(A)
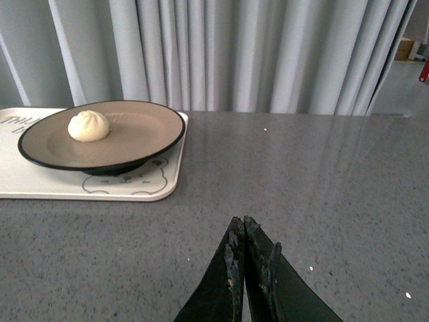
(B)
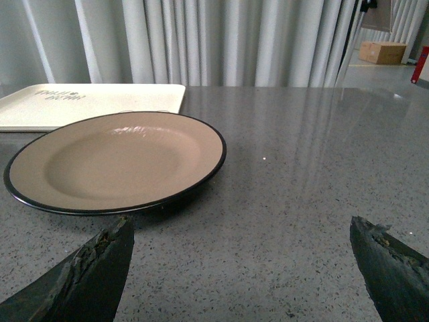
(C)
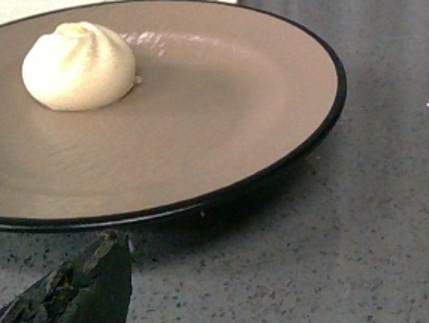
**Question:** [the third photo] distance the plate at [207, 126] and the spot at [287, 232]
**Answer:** Approx. 0.075 meters

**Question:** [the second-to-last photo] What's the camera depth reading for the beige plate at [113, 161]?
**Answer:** Approx. 0.323 meters

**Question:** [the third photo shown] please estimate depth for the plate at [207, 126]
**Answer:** Approx. 0.314 meters

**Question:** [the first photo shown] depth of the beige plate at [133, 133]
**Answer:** Approx. 0.446 meters

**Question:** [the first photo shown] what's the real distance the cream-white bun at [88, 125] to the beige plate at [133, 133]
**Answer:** Approx. 0.072 meters

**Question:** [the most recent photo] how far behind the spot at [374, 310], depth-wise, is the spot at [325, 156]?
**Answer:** Approx. 0.091 meters

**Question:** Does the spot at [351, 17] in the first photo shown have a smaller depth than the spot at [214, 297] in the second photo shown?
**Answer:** No

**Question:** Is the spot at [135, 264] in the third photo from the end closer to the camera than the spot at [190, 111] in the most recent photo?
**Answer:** Yes

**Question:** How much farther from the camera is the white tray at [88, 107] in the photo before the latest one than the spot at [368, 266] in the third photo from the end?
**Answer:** 0.297 meters

